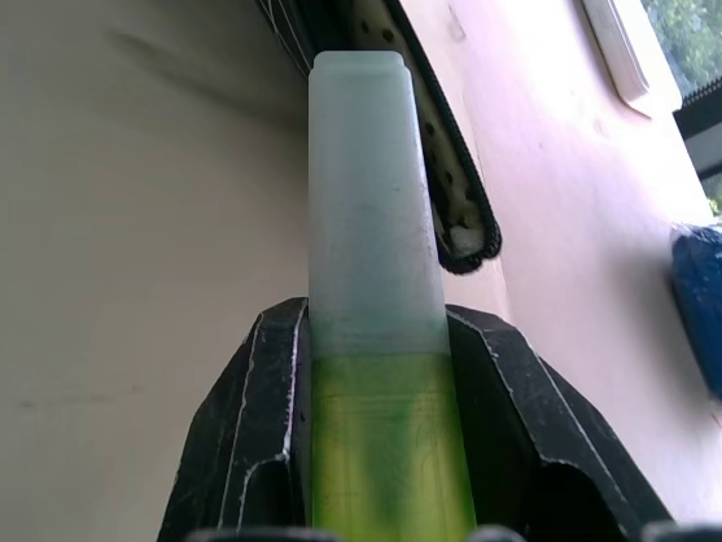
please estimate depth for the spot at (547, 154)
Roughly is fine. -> ~40 centimeters
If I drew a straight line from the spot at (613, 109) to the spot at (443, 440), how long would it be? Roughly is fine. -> ~57 centimeters
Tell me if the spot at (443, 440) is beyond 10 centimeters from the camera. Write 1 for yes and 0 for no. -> 0
